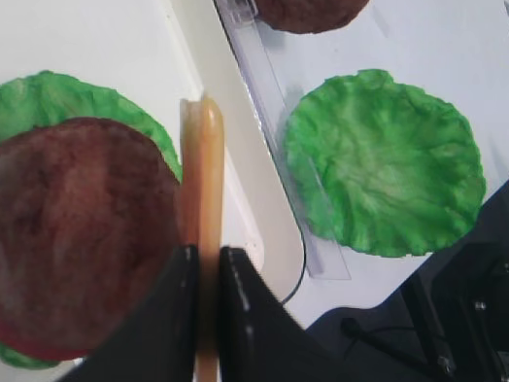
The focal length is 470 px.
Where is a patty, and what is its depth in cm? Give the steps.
Position in the image: (71, 235)
Endpoints: (66, 349), (74, 119)
Size in pixels = sqrt((74 - 66)^2 + (349 - 119)^2) = 230 px
True size ≈ 8.5 cm
Depth = focal length * true size / size in pixels = 470 * 8.5 / 230 = 17.4 cm
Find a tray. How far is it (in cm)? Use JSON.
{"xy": [120, 17], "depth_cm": 25.2}
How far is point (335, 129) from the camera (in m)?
0.294
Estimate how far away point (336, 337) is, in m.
1.312
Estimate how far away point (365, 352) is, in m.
1.335
